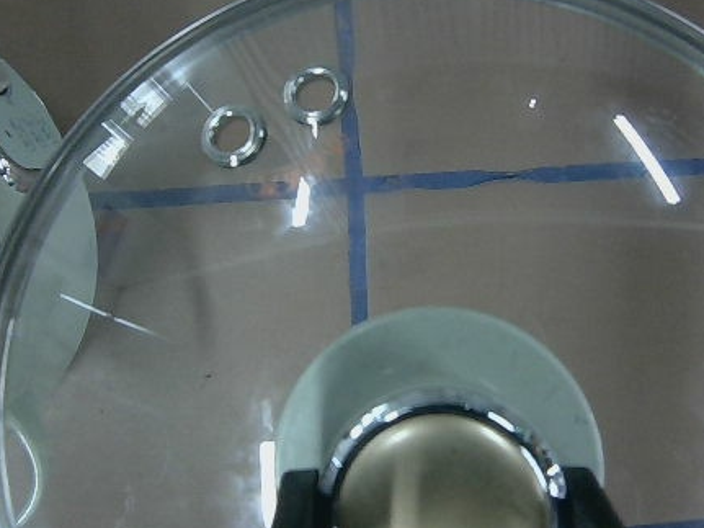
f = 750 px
Input: I want to know how far the spot at pixel column 613, row 89 is from the camera. (Unit: cm) Tell me briefly.
Output: Close to 41.5 centimeters.
Input: Estimate how far the spot at pixel column 234, row 419 lies from the spot at pixel column 590, row 342 in the physical scene. (Unit: cm) Tell me briefly.
Output: Estimated: 21.6 centimeters.
Input: Depth reading at the spot at pixel column 590, row 342? (Unit: cm) Answer in a sentence.
Output: The depth is 45.7 centimeters.
Input: In this picture, how far from the camera is the spot at pixel column 510, row 437? (Unit: cm) Tell me briefly.
Output: Depth: 13.8 centimeters.
Input: the spot at pixel column 30, row 402 further than 53 centimeters from cam
Output: no
Input: need distance the spot at pixel column 613, row 89 to the spot at pixel column 30, row 402
(Unit: cm) Answer in a sentence.
Output: I get 33.8 centimeters.
